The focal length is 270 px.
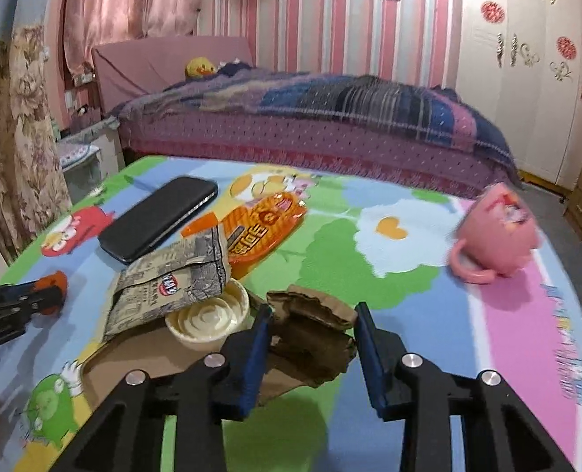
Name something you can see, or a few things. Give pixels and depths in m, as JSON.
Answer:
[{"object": "tipped pink mug", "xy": [500, 235], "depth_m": 0.185}, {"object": "cream plastic lid", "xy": [209, 320], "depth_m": 0.170}, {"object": "orange foil wrapper", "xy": [263, 227], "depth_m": 0.266}, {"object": "purple patterned quilt", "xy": [332, 113], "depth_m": 0.918}, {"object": "crumpled brown cardboard scrap", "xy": [310, 338], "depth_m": 0.107}]

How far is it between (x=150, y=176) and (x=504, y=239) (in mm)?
480

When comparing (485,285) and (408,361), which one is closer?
(408,361)

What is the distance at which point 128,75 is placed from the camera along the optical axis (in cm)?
143.6

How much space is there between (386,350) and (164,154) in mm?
1550

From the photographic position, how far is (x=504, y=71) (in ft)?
4.43

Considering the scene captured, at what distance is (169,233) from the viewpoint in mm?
273

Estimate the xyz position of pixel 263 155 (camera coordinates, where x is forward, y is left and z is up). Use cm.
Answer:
(111.4, 11.8, 34.3)

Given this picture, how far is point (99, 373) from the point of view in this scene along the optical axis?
143 mm

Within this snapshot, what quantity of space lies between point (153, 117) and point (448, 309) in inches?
60.77

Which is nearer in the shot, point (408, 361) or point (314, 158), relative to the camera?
point (408, 361)

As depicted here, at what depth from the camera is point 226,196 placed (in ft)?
1.09

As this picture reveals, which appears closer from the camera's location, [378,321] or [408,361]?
[408,361]

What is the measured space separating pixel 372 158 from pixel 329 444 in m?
0.95

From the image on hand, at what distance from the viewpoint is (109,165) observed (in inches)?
54.99

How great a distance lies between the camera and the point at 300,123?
0.98 metres

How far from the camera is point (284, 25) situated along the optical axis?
2362 mm

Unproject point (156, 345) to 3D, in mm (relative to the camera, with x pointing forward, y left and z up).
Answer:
(167, 98, -78)
